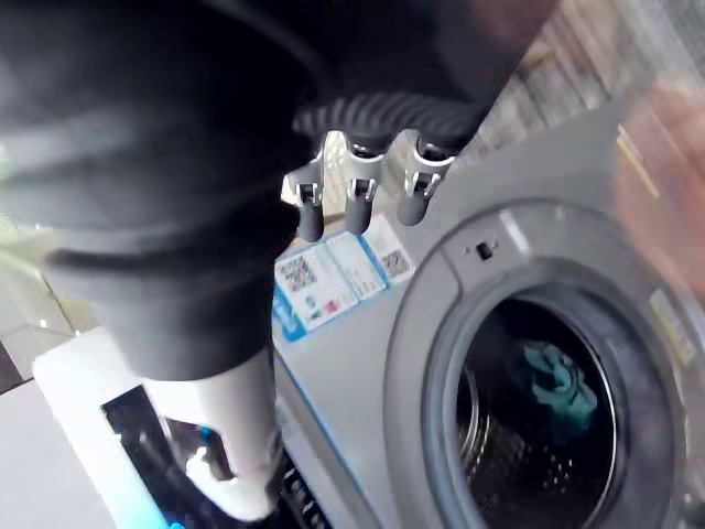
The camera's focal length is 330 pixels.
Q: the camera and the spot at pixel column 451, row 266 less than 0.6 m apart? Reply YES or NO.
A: YES
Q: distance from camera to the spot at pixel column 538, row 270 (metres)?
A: 0.399 m or so.
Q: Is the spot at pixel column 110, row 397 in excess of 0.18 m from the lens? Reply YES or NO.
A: YES
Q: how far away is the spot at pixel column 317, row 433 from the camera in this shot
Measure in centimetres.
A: Looks like 27.4 cm.
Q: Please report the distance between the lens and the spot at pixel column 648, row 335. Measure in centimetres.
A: Somewhere near 42.8 cm.
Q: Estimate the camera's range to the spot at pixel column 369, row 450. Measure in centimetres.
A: It's 28.8 cm away.
